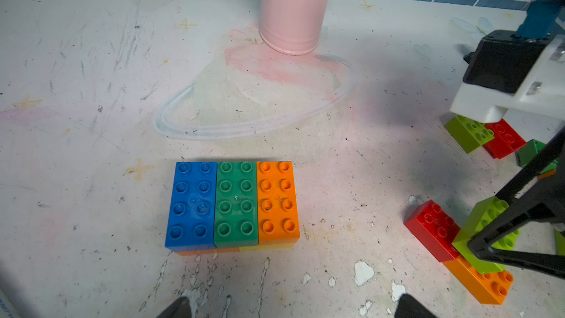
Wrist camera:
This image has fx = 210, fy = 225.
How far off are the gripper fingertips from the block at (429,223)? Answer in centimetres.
Something like 17 centimeters.
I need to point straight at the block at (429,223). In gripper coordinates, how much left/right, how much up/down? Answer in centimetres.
Move 13 centimeters right and 4 centimeters down.
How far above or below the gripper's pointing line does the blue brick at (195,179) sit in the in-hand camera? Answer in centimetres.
Shift 1 centimeter up to line up.
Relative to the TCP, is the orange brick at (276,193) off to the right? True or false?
false
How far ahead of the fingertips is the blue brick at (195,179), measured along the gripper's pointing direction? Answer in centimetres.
9 centimeters forward.
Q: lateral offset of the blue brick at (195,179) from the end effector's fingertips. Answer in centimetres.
It comes to 8 centimeters left.
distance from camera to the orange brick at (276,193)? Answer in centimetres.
17 centimeters, roughly.
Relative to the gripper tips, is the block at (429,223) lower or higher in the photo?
The block at (429,223) is higher in the photo.
